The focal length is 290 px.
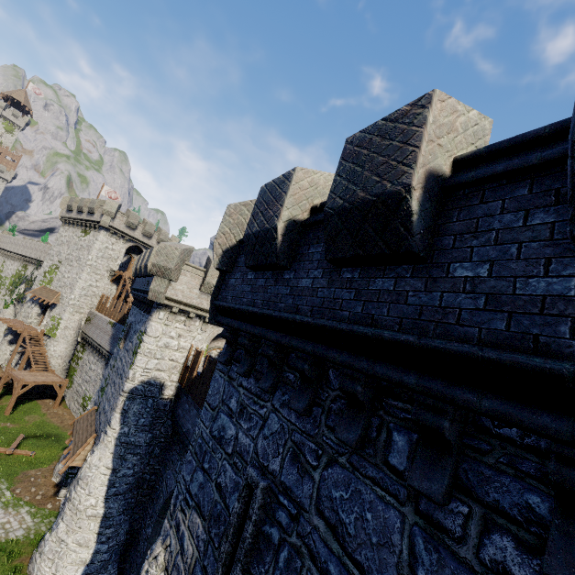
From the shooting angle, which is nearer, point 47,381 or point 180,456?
point 180,456

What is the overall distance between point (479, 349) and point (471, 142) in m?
2.59

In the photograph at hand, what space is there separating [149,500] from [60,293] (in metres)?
29.5

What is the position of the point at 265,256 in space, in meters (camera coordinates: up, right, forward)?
(0.57, -0.41, 5.41)

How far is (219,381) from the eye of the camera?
6941 mm

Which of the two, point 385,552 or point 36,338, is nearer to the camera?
point 385,552

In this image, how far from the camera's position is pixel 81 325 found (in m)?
35.2

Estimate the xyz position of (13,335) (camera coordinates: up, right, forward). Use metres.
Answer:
(-5.97, -34.29, 36.53)

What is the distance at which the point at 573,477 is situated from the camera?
1854 mm

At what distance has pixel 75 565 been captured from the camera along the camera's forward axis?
13.7 metres

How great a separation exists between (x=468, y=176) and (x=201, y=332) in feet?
54.2

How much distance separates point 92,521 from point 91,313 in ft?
86.9

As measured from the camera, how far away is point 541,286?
2216 mm

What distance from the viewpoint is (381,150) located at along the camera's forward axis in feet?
11.4

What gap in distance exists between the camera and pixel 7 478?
19366 mm

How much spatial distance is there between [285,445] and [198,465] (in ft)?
10.0

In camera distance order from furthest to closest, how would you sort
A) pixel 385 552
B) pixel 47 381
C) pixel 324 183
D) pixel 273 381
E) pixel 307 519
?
pixel 47 381 → pixel 324 183 → pixel 273 381 → pixel 307 519 → pixel 385 552

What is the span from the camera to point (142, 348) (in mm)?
15826

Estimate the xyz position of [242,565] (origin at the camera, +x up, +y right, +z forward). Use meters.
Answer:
(-3.99, -0.65, 4.22)

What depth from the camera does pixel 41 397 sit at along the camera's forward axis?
3095cm

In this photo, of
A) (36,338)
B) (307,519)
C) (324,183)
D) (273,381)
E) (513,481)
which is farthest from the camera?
(36,338)

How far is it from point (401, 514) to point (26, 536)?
2283 cm

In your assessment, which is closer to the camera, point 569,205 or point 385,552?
point 569,205
